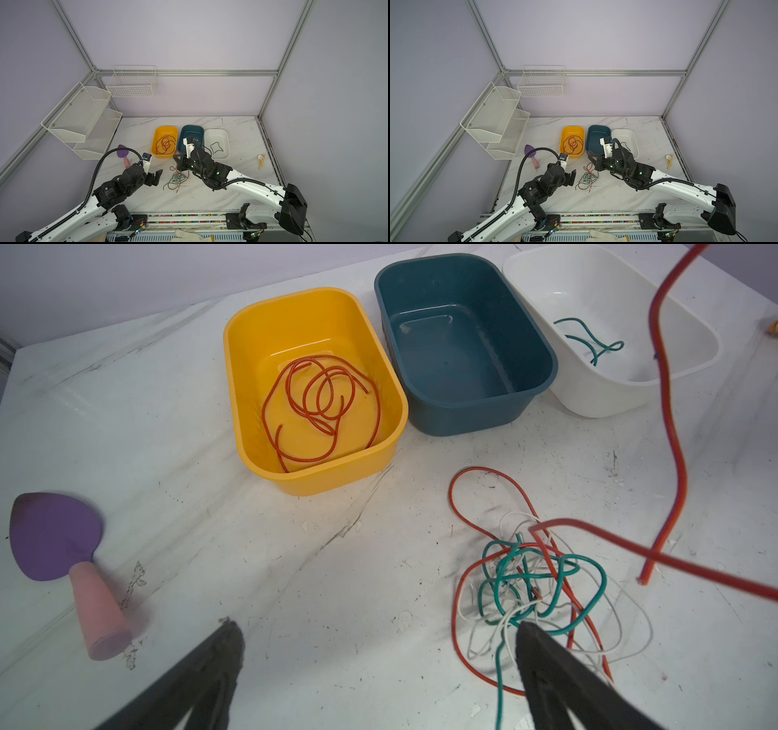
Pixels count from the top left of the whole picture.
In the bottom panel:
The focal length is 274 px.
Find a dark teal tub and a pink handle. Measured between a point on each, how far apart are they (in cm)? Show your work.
Dark teal tub: pixel (463, 412), depth ≈ 27.0 cm
Pink handle: pixel (100, 613), depth ≈ 22.4 cm
Difference in the image plane ≈ 35.2 cm
Depth difference = 27.0 − 22.4 = 4.6 cm
Straight-line distance = √(difference in the image plane² + depth difference²) = √(35.2² + 4.6²) = 35.5 cm
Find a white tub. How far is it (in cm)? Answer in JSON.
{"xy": [606, 399], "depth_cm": 29.5}
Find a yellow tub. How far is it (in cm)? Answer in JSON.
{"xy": [328, 479], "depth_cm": 26.3}
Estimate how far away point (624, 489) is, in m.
0.291
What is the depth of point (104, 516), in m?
0.293
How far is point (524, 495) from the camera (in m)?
0.291
